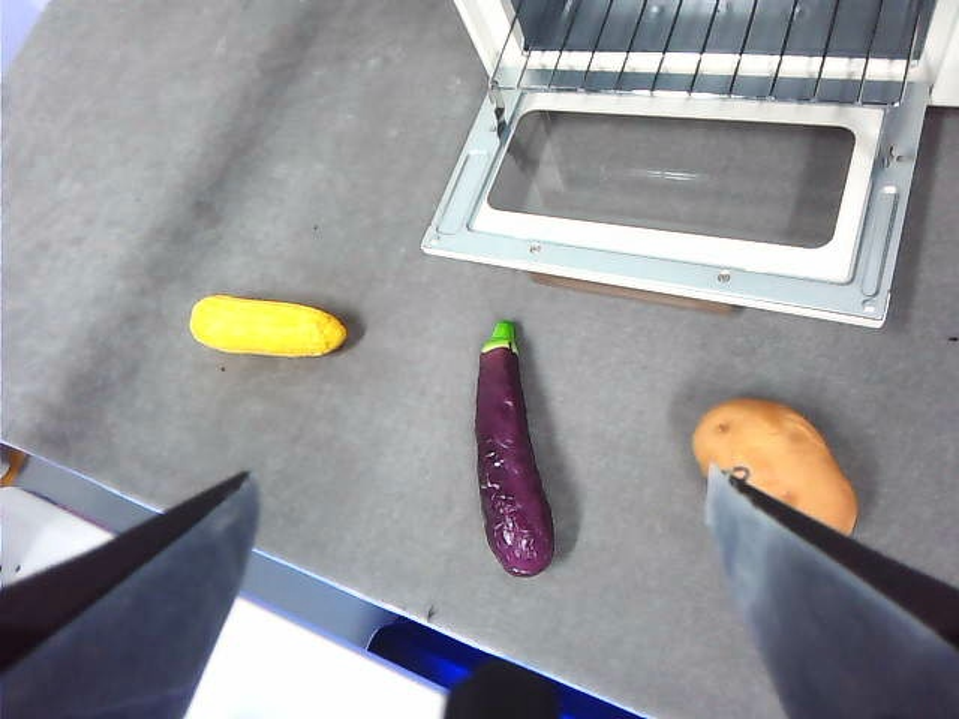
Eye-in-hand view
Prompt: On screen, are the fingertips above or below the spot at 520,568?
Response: above

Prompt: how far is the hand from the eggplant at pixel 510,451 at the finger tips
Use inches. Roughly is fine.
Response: about 11 in

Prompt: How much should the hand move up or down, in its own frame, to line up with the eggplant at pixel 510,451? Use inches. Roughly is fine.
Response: down 5 in

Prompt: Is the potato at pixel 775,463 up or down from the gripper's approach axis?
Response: down

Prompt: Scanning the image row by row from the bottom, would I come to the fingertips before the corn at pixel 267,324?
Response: yes

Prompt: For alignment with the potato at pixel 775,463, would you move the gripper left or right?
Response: right

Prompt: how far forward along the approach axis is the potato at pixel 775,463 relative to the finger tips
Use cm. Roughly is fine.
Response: about 18 cm

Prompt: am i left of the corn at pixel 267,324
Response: no

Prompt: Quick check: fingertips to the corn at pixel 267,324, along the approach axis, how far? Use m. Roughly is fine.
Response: about 0.36 m

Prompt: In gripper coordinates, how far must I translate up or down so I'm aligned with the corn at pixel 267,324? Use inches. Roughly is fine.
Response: down 3 in

